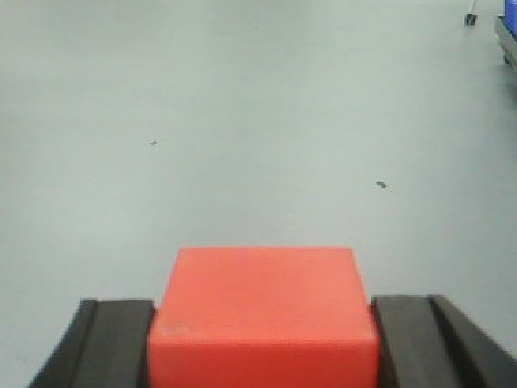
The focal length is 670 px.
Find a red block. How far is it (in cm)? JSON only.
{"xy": [265, 341], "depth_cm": 9.7}
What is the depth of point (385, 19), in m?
3.090
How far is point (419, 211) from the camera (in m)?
1.807
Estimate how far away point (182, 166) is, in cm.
200.9
